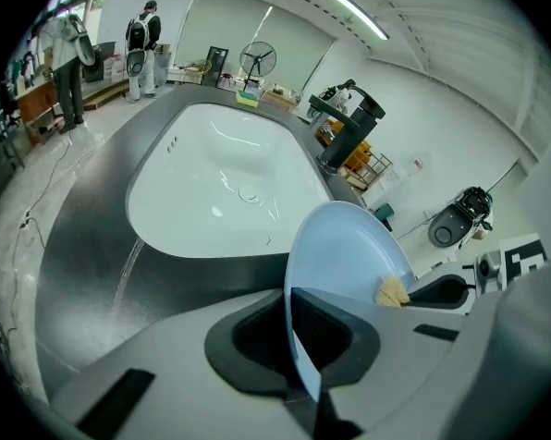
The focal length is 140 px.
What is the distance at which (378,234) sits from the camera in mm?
195

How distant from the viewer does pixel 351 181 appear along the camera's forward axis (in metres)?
2.360

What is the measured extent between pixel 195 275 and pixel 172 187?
18.5 cm

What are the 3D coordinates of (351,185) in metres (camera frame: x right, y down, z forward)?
(1.455, -0.672, 2.412)

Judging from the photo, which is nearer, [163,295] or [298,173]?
[163,295]

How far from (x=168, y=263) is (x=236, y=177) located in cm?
31.6

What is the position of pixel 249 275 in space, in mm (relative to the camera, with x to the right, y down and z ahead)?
(-22, 46, 110)

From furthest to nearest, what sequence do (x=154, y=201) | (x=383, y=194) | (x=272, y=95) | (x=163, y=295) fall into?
(x=272, y=95) → (x=383, y=194) → (x=154, y=201) → (x=163, y=295)

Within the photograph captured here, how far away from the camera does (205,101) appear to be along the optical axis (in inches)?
11.67

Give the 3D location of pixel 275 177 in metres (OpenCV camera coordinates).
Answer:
(0.001, -0.121, 0.391)

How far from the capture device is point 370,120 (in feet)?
0.688

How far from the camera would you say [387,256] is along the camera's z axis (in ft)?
0.637

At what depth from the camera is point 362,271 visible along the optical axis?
0.592 feet

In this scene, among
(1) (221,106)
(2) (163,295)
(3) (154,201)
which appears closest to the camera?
(2) (163,295)

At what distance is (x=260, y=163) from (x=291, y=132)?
0.138 meters

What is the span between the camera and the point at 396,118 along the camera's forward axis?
1.838 metres

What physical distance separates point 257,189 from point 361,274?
0.313 m

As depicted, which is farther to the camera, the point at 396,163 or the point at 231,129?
the point at 396,163

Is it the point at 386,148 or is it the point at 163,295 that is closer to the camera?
the point at 163,295

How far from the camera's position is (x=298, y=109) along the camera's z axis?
3.388 metres

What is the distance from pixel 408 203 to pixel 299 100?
3.771m

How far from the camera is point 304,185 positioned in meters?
0.301

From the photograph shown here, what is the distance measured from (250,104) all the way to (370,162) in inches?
118.07
